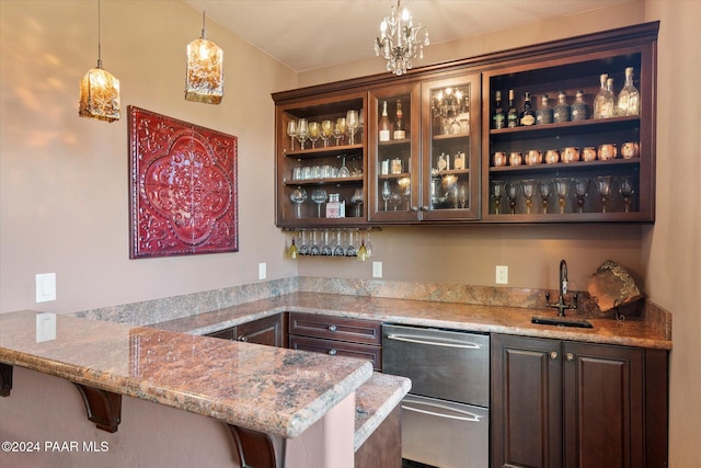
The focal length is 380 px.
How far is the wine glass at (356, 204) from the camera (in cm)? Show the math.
Opposite edges: (357, 188), (357, 217)
Physical span: about 21.4 cm
Apparent span = 217 - 188 = 29 px
Depth = focal length * physical span / apparent span = 380 * 21.4 / 29 = 280.4 cm
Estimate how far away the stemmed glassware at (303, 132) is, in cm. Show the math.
Opposite edges: (302, 118), (302, 149)
Physical span: about 24.0 cm
Apparent span = 149 - 118 = 31 px
Depth = focal length * physical span / apparent span = 380 * 24.0 / 31 = 294.2 cm
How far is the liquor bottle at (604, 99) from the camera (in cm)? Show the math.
Opposite edges: (605, 73), (602, 119)
Physical span: about 25.3 cm
Apparent span = sqrt((605 - 602)^2 + (119 - 73)^2) = 46 px
Depth = focal length * physical span / apparent span = 380 * 25.3 / 46 = 209.0 cm
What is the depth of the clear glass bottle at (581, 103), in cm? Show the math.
Opposite edges: (579, 89), (579, 121)
Physical span: about 17.7 cm
Apparent span = 121 - 89 = 32 px
Depth = focal length * physical span / apparent span = 380 * 17.7 / 32 = 210.2 cm
